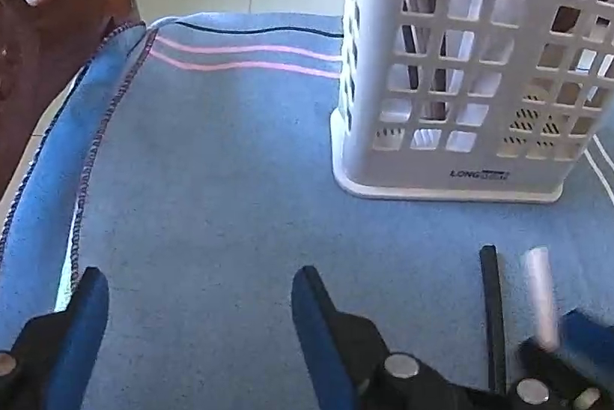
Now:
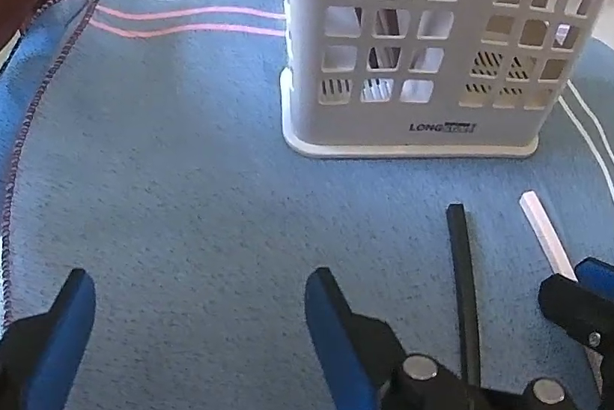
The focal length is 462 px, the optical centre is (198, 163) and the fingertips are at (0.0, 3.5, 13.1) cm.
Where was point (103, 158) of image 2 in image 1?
[166, 188]
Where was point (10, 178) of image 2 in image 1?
[78, 203]
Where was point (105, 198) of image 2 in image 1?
[168, 226]
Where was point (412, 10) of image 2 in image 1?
[466, 70]
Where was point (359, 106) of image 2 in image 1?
[408, 153]
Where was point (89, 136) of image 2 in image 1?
[152, 166]
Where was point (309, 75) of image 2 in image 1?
[367, 123]
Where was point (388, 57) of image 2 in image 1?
[439, 111]
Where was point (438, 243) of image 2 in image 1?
[471, 281]
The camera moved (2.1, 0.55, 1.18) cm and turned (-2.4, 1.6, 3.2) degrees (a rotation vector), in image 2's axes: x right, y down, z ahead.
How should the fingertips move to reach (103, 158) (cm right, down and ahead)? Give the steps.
Same point in image 1: (166, 188)
Lens distortion: small
With the camera's turn undone = (166, 188) rotated by (2.4, -1.6, -3.2) degrees = (154, 171)
Disparity in x = 154 - 103 = 51 px
Pixels from centre = 154 - 198 = -44 px
Depth = (focal length · move right - pixels from centre · move ahead) / disparity = (462 · 2.1 - (-44) · 1.18) / 51 = (970.2 - (-51.92)) / 51 = 1022.12 / 51 = 20.0 cm
Right of the camera = (x - centre x) · depth / focal length = (103 - 198) · 20.0 / 462 = -4.1 cm
Down from the camera = (y - centre y) · depth / focal length = (158 - 163) · 20.0 / 462 = -0.2 cm
Offset = (right, down, depth) - fingertips = (-4.1, -0.2, 20.0) - (0.0, 3.5, 13.1) = (-4.1, -3.7, 6.9) cm
Would the fingertips close on that exact spot? no
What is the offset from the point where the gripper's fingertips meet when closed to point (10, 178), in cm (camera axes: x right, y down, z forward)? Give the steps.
Same point in image 1: (78, 203)
Lens distortion: too large to triangulate
Depth ≈ 17.6 cm
Right of the camera ≈ -7.6 cm
Down from the camera ≈ 0.6 cm
Offset = (right, down, depth) - fingertips = (-7.6, 0.6, 17.6) - (0.0, 3.5, 13.1) = (-7.6, -2.9, 4.5) cm
Would the fingertips close on that exact spot? no
